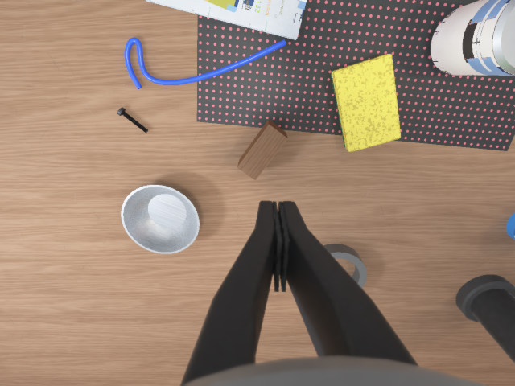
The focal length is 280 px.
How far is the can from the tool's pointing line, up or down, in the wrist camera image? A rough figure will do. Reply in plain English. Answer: Looking through the wrist camera, the vertical separation between the gripper's forward line and the can is 4 inches up.
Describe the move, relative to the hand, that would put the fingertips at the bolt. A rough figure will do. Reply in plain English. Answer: To bring the fingertips to the bolt, the gripper must move 7 inches left, 0 inches up and 11 inches forward.
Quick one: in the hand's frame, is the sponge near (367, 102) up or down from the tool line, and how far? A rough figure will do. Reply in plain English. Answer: In the end effector frame, the vertical misalignment between the approach axis and the sponge near (367, 102) is 1 inch up.
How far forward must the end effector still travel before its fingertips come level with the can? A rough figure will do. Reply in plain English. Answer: Along the tool axis, the can sits beyond the tool tip by 7 inches.
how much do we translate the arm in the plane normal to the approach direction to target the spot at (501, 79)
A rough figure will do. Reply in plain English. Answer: Getting the TCP in line with the spot at (501, 79) takes 12 inches right and 2 inches up.
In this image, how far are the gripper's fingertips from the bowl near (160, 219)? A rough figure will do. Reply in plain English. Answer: Distance from the fingertips to the bowl: 14 inches.
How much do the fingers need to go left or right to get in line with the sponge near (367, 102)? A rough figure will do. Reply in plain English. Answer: Measured sideways from the fingers, the position of the sponge near (367, 102) is 5 inches right.
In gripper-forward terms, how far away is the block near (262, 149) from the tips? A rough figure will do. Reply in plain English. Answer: Measured along the approach axis, the fingertips are short of the block near (262, 149) by 9 inches.
